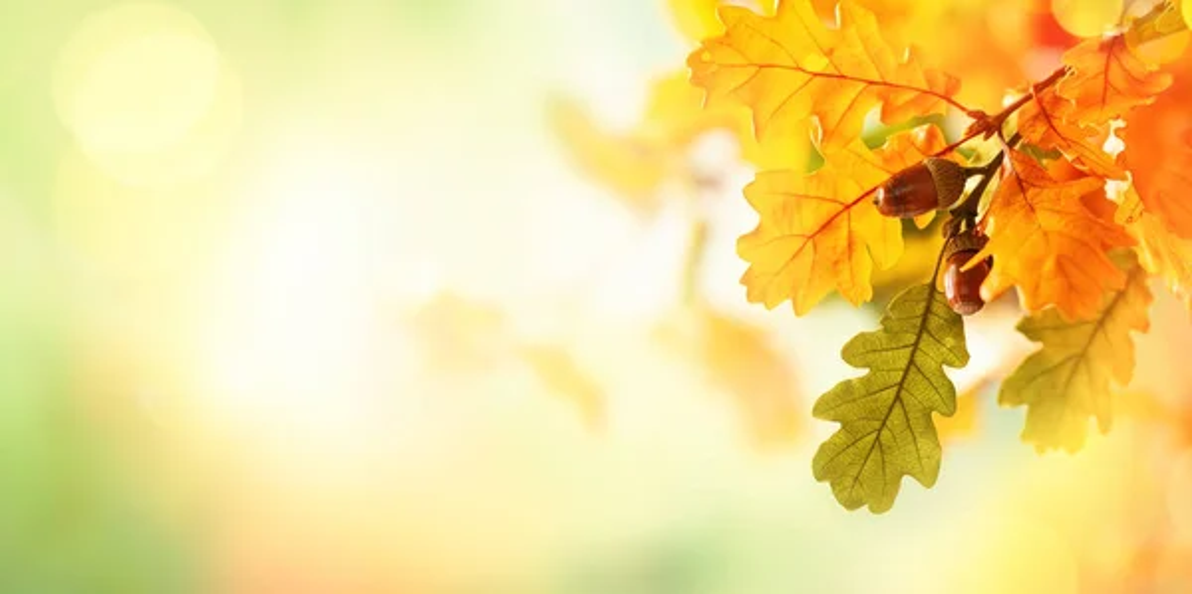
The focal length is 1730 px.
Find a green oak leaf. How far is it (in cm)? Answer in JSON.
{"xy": [893, 402], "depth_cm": 54.2}
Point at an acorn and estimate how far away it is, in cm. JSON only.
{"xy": [920, 187], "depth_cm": 50.9}
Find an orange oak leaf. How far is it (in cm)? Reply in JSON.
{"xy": [827, 225], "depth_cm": 53.3}
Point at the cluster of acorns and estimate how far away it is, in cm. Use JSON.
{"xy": [940, 197], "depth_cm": 51.2}
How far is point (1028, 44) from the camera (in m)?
0.688
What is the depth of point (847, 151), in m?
0.526
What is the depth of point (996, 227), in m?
0.523
